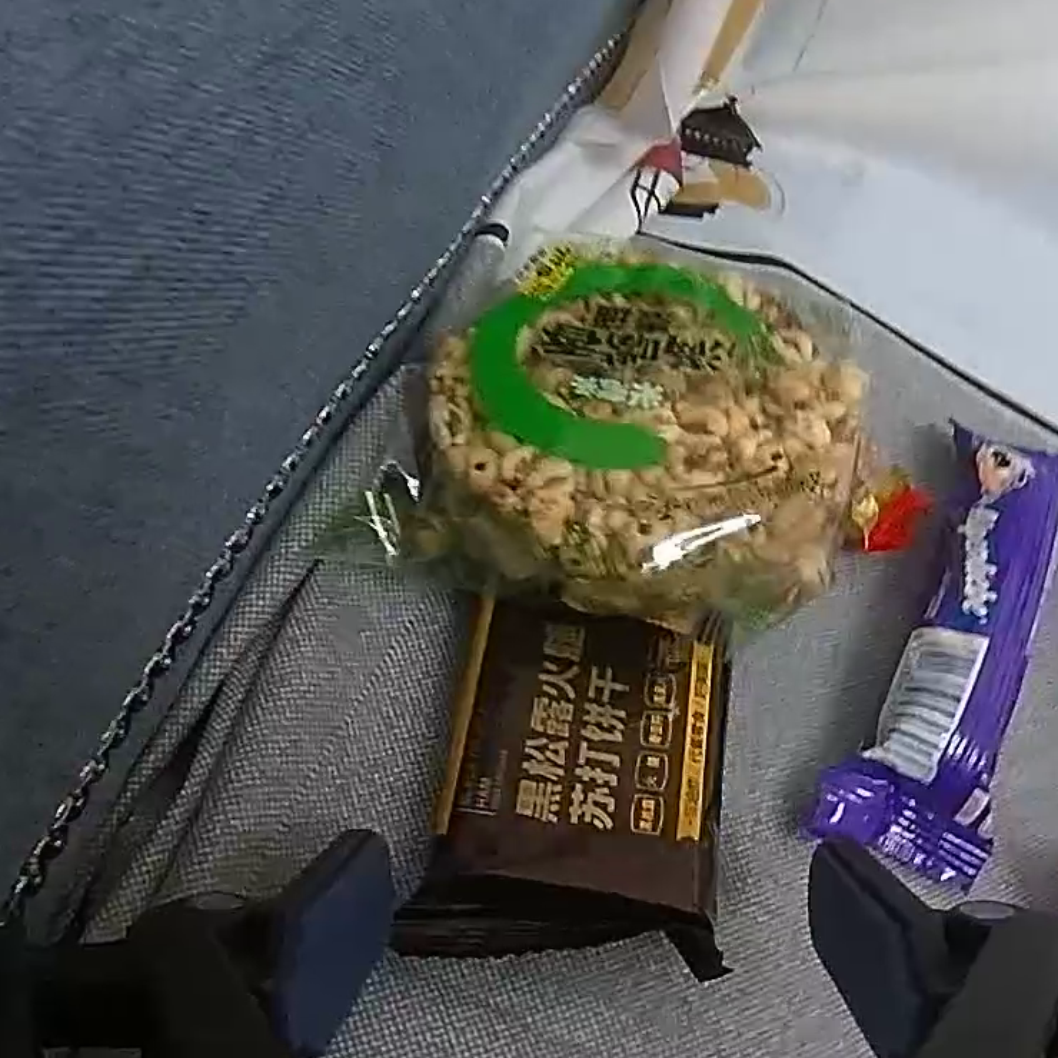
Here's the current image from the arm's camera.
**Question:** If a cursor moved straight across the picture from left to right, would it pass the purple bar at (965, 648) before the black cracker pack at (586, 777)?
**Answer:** no

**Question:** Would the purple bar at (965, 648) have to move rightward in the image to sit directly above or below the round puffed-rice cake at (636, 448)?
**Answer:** no

